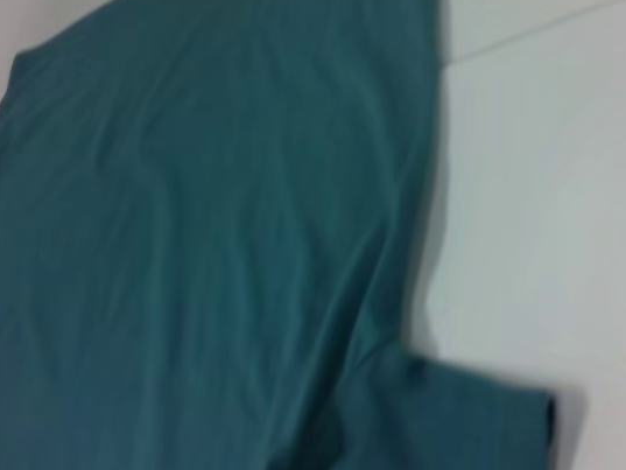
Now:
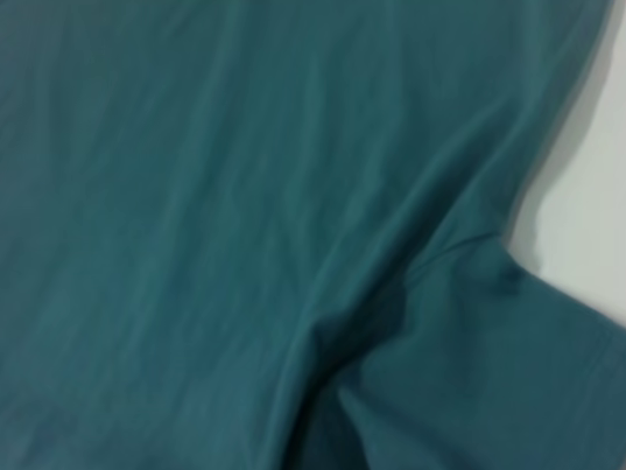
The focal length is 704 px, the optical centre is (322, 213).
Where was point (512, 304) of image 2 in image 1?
[419, 394]
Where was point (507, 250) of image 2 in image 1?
[408, 344]
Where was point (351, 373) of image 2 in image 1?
out of view
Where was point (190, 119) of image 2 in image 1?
[148, 307]
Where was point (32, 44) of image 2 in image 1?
[9, 278]
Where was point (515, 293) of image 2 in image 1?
[423, 381]
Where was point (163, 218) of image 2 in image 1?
[144, 402]
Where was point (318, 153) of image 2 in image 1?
[252, 306]
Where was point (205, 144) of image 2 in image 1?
[164, 325]
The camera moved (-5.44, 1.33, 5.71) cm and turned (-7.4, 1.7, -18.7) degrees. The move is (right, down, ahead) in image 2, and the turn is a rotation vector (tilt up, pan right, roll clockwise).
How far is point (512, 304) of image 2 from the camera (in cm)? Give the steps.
Match in image 1: (419, 394)
Lens distortion: small
Without the rotation = (419, 394) rotated by (7.4, -1.7, 18.7) degrees = (349, 318)
Shift in x = 349 − 512 = -163 px
Pixels from centre = 349 − 322 = 27 px
Depth = (focal length × move right − pixels from centre × move ahead) ÷ shift = (704 × (-5.44) − 27 × 5.71) ÷ (-163) = (-3829.76 − 154.17) ÷ (-163) = -3983.93 ÷ (-163) = 24.4 cm
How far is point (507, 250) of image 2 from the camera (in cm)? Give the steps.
Match in image 1: (408, 344)
Lens distortion: small
Without the rotation = (408, 344) rotated by (7.4, -1.7, 18.7) degrees = (355, 270)
Shift in x = 355 − 507 = -152 px
Pixels from centre = 355 − 322 = 33 px
Depth = (focal length × move right − pixels from centre × move ahead) ÷ shift = (704 × (-5.44) − 33 × 5.71) ÷ (-152) = (-3829.76 − 188.43) ÷ (-152) = -4018.19 ÷ (-152) = 26.4 cm
